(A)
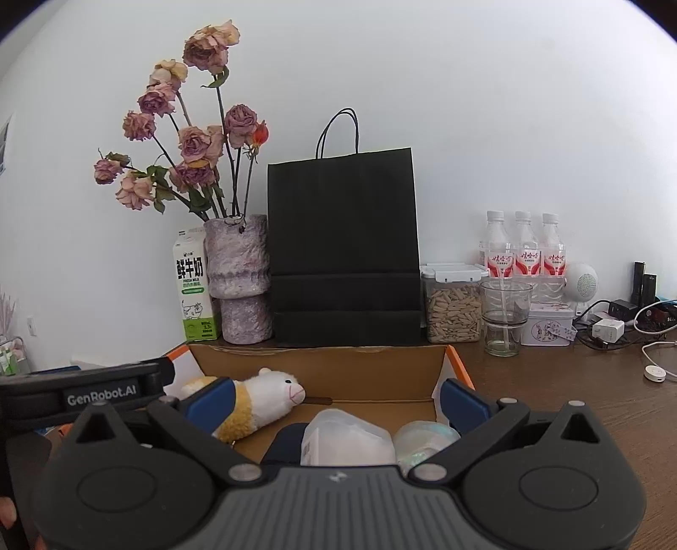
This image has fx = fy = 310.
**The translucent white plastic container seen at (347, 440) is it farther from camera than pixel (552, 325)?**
no

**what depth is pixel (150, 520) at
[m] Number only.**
0.037

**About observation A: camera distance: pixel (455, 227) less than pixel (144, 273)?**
yes

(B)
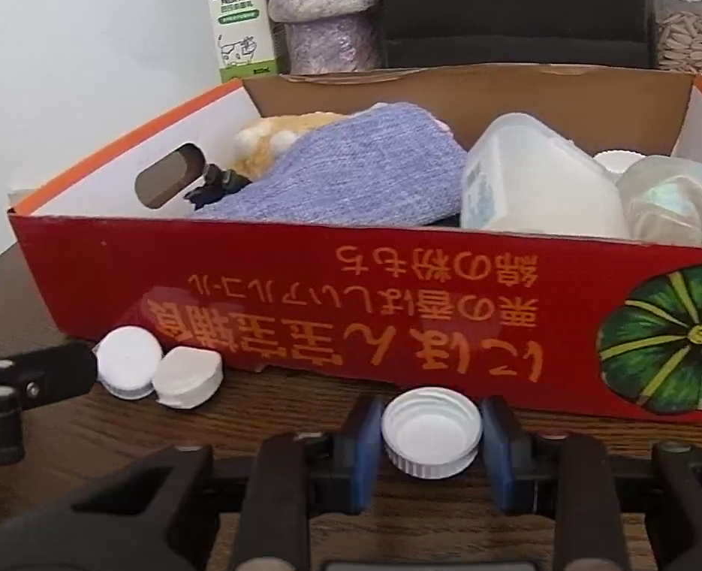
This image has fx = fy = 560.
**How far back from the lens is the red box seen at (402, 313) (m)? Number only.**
0.172

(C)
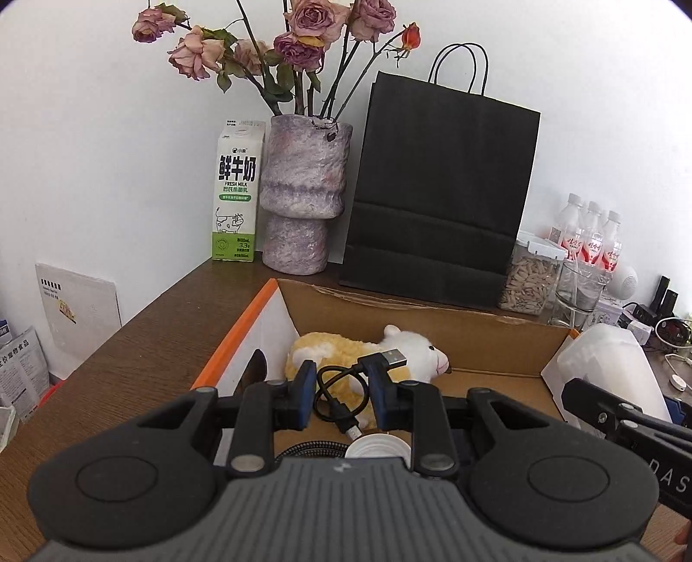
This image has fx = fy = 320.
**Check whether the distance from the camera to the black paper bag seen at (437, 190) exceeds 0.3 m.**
yes

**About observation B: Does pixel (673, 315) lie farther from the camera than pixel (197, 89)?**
no

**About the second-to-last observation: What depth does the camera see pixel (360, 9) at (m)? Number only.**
0.531

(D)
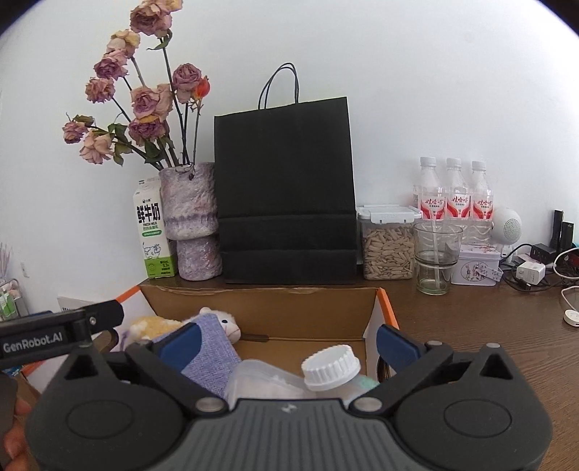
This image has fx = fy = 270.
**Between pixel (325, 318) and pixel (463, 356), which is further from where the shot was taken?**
pixel (325, 318)

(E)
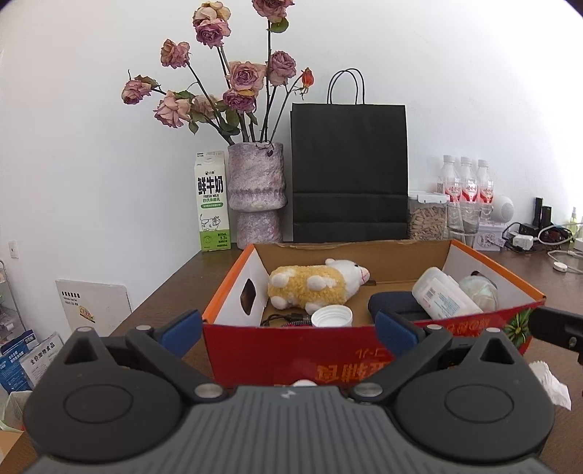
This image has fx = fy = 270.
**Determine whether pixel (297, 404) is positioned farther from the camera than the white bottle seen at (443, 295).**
no

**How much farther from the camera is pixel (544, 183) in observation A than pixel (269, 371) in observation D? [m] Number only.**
0.334

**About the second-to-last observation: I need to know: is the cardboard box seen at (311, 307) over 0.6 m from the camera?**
no

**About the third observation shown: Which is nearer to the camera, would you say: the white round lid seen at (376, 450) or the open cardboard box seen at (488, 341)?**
white round lid

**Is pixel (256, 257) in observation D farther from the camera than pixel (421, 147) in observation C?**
yes

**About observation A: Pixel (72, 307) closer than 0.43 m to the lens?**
no

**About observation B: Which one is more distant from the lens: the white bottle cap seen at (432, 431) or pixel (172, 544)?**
white bottle cap seen at (432, 431)

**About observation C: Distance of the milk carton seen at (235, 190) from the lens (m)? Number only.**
0.475

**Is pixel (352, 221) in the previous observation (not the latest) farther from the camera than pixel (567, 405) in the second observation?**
yes

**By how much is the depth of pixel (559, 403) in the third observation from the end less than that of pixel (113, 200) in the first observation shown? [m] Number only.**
0.422

